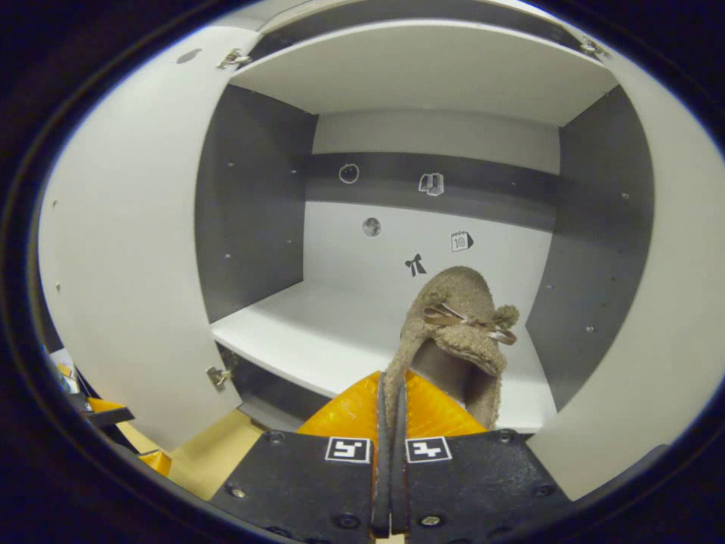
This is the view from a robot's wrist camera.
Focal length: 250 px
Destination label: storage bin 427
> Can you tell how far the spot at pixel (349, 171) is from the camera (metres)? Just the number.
0.457
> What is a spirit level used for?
A spirit level is used to check whether a surface is perfectly horizontal or vertical.
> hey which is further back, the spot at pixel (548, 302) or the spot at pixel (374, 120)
spot at pixel (374, 120)
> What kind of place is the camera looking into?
It is looking into an open cabinet with white and dark grey panels.
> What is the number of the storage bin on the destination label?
The destination label says storage bin 427.
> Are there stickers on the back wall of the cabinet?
Yes, there are.
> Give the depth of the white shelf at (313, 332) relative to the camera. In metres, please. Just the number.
0.356
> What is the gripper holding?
The gripper is holding a fuzzy brown slipper with a bow on it.
